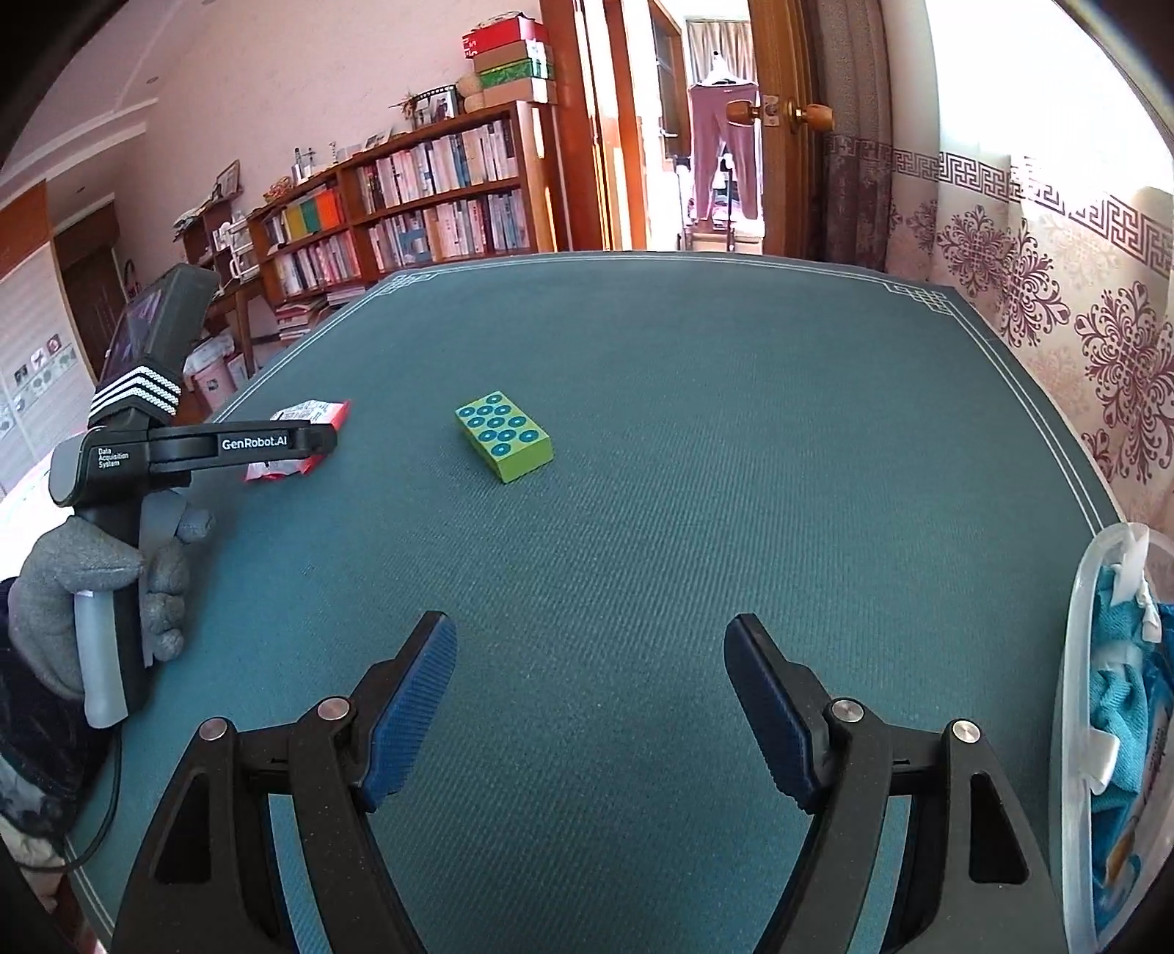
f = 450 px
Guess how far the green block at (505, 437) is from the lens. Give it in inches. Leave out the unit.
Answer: 8.5
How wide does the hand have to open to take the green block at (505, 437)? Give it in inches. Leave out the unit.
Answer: 1.2
